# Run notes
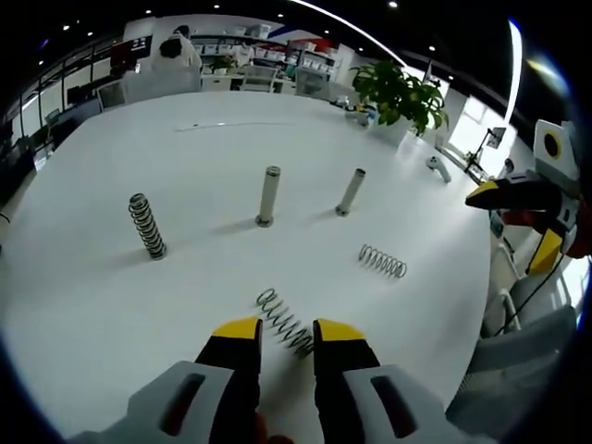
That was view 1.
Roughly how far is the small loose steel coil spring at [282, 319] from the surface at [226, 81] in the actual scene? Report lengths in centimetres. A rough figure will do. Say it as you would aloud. Two hundred ninety-four centimetres
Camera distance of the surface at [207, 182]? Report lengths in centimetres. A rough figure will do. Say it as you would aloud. Twenty-two centimetres
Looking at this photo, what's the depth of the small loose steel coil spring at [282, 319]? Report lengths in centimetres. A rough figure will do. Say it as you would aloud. Thirteen centimetres
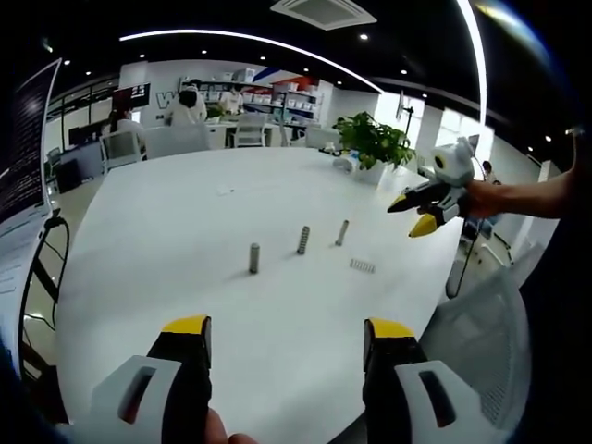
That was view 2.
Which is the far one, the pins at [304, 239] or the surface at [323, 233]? The surface at [323, 233]
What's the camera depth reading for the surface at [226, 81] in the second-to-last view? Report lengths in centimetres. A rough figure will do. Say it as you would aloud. Two hundred centimetres
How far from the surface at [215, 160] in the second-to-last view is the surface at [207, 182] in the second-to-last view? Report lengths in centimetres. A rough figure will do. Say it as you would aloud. Six centimetres
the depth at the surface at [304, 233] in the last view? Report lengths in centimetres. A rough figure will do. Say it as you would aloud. Thirty-five centimetres
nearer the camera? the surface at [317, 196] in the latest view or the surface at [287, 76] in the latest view The surface at [317, 196] in the latest view
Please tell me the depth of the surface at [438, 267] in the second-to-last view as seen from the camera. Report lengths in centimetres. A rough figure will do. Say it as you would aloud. Twenty centimetres
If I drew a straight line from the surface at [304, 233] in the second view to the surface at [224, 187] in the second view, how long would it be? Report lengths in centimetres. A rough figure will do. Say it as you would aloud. Thirty-seven centimetres
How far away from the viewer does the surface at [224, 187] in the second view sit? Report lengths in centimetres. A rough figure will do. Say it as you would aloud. Fifty-nine centimetres
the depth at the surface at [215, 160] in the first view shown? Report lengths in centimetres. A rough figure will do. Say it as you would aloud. Twenty-five centimetres
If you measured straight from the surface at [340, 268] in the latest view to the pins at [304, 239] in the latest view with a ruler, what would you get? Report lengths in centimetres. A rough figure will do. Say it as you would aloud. Nine centimetres
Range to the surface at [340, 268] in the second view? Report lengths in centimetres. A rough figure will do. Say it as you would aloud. Thirty-six centimetres
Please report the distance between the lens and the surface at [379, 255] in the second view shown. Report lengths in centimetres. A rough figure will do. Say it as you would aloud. Forty-one centimetres
